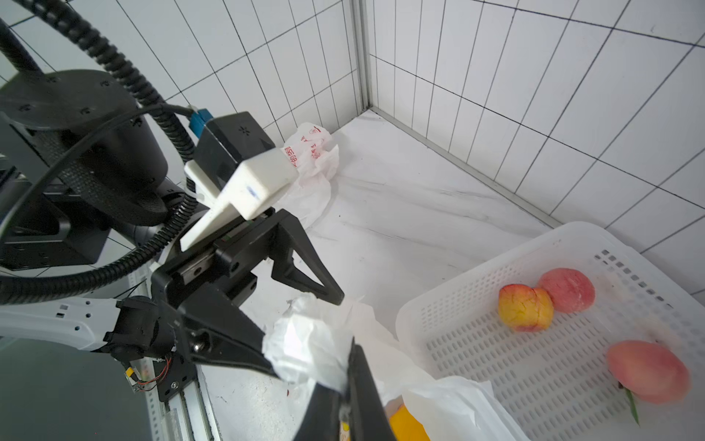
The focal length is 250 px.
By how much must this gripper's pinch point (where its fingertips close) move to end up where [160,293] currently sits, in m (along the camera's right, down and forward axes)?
(-0.111, -0.009, 0.055)

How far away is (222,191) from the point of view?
0.446ft

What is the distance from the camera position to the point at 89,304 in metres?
0.37

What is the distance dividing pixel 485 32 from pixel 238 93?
525 mm

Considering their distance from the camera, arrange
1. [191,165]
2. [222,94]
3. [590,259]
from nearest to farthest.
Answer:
[191,165] < [590,259] < [222,94]

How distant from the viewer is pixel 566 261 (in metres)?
0.41

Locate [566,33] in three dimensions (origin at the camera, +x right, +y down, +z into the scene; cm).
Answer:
(32.2, -24.9, 35.2)

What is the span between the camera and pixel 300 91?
677mm

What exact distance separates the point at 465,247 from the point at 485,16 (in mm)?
386

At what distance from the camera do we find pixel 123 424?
1.467 feet

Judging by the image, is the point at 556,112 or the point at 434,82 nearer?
the point at 556,112

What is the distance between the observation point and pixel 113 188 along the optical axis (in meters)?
0.16

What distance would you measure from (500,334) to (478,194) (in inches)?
11.02

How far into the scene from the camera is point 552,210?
0.50 m

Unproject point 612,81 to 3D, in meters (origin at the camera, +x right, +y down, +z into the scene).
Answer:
(0.371, -0.177, 0.338)

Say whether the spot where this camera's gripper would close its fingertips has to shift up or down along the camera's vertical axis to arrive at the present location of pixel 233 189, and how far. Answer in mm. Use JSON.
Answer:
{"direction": "up", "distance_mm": 66}

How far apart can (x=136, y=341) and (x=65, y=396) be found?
0.923 feet

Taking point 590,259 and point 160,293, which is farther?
point 590,259

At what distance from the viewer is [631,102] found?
33.4cm

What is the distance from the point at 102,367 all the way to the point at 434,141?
908 mm

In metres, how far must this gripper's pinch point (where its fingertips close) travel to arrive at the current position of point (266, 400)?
0.43

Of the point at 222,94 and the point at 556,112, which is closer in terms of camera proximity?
the point at 556,112

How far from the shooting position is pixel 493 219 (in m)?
0.52

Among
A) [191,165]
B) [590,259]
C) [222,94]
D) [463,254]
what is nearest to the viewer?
[191,165]

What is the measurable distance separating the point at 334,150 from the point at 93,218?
0.49 m

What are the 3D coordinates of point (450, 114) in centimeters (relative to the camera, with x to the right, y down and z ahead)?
(25.9, -23.5, 58.9)

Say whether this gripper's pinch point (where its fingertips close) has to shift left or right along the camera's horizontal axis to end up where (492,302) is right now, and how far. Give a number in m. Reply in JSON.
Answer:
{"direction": "right", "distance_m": 0.265}
